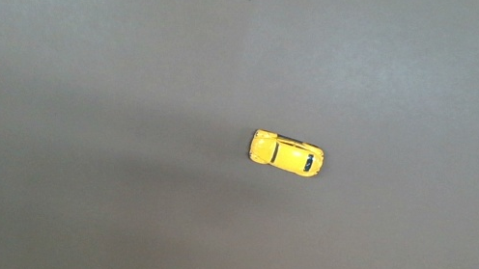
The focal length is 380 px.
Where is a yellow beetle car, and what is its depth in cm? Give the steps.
Pixel: (295, 156)
Opposite edges: (251, 143), (322, 164)
Span in the image = sqrt((322 - 251)**2 + (164 - 143)**2) = 74 px
Physical span ~ 10.5 cm
Depth = focal length * physical span / span in the image = 380 * 10.5 / 74 = 53.9 cm
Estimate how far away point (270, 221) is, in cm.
58.1
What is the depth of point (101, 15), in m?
0.537
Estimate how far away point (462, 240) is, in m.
0.562
